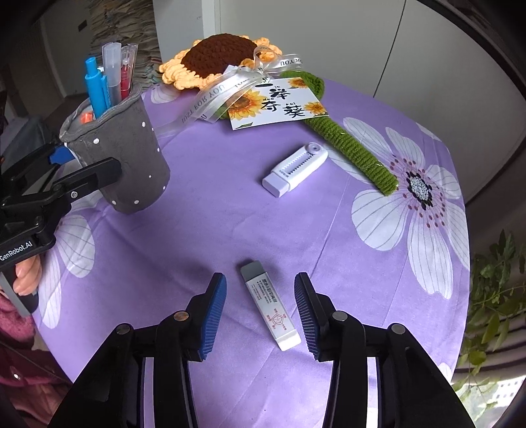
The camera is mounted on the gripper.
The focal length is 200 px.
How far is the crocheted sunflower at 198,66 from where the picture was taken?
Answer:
The camera is 219 mm from the crocheted sunflower at 198,66.
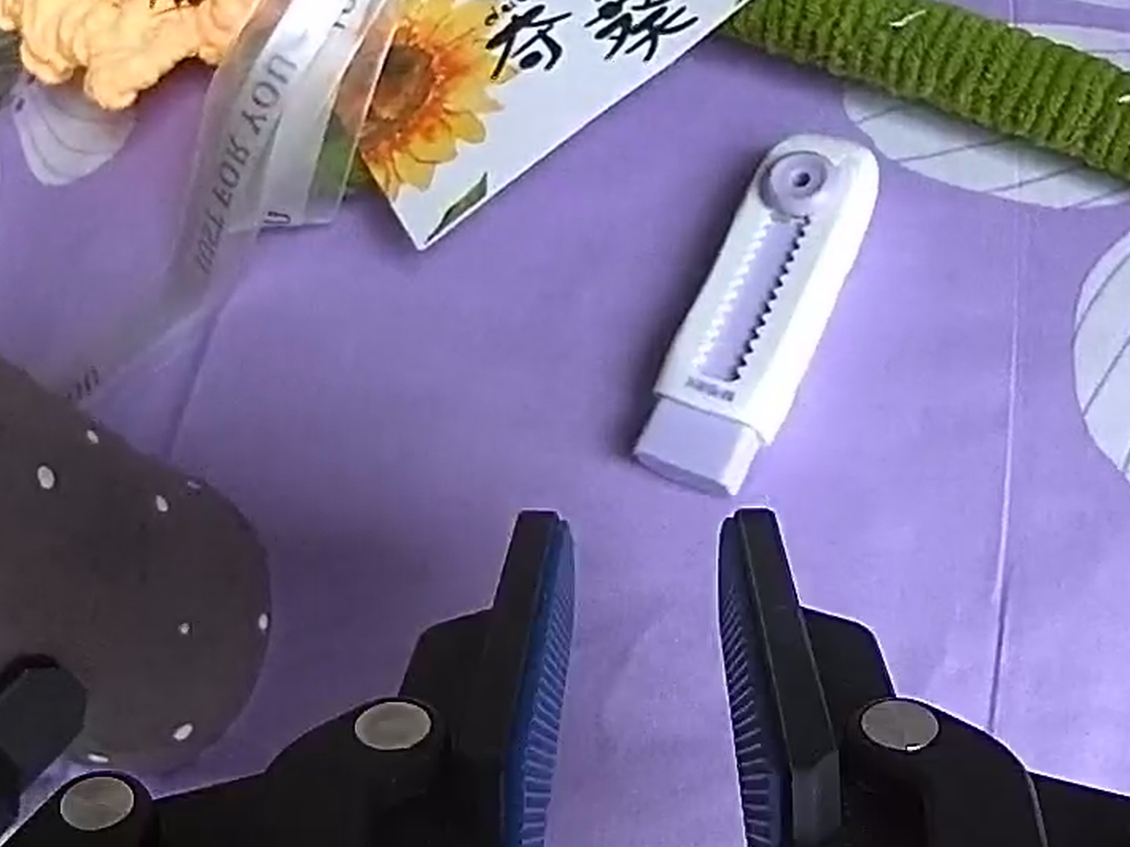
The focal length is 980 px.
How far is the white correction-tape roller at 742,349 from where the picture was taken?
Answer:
The camera is 181 mm from the white correction-tape roller at 742,349.
